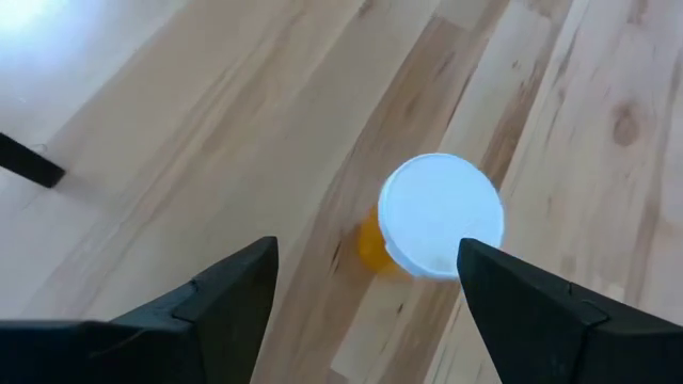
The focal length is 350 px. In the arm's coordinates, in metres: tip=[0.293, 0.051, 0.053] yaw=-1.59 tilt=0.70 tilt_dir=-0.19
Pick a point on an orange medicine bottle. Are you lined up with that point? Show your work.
Orange medicine bottle: at (440, 217)
Where the gripper would land if it went straight down: (344, 278)
Offset right in the image ≈ 0.022 m
Offset up in the image ≈ 0.012 m
Image right, in the arm's axes = (cos(yaw), sin(yaw)) = (cos(-1.59), sin(-1.59)) = (-0.019, -1.000)
Image up, in the arm's axes = (-sin(yaw), cos(yaw)) = (1.000, -0.019)
Move = offset right × image right + offset up × image up = 0.022 × (-0.019, -1.000) + 0.012 × (1.000, -0.019) = (0.012, -0.022) m
Goal = tip + move = (0.293, 0.051) + (0.012, -0.022) = (0.305, 0.029) m
Distance to move = √(0.012² + (-0.022)²) = 0.025 m
Lined up (within 0.02 m)? 0.025 ≥ 0.02, so no
